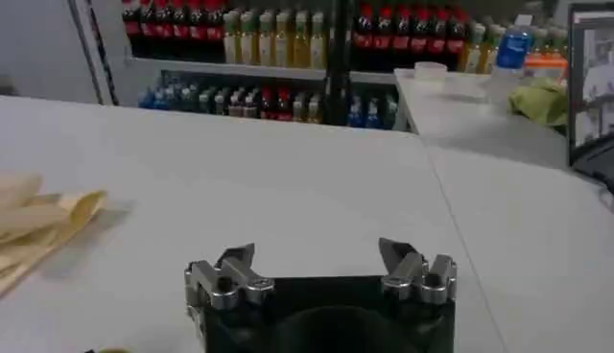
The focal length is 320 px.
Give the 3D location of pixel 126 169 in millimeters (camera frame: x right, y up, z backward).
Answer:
(-277, 20, -473)

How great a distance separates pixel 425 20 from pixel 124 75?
1.846 metres

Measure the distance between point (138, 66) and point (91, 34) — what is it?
910 millimetres

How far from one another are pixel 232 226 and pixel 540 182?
18.59 inches

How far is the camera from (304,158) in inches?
20.60

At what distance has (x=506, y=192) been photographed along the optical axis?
1.526 feet

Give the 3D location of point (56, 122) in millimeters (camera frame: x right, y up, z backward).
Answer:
(-490, 116, -605)

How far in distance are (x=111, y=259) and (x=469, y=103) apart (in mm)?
853

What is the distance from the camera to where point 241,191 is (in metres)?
0.437

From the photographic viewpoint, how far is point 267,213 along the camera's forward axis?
398 mm

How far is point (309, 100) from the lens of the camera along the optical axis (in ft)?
4.835

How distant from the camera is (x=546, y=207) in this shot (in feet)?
1.430

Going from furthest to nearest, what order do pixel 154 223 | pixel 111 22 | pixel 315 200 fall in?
pixel 111 22, pixel 315 200, pixel 154 223

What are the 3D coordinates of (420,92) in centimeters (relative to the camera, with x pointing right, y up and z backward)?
(31.0, 25.4, -89.2)

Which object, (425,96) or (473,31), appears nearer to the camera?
(425,96)

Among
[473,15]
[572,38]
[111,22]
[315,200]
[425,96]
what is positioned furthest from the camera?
[111,22]

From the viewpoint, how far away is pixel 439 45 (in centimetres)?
123.3

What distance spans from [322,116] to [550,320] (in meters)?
1.222

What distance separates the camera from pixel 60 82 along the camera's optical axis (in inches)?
83.38

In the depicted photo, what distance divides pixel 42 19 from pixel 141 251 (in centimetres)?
242.2

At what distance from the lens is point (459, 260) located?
0.344 meters

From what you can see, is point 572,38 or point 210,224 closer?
point 210,224
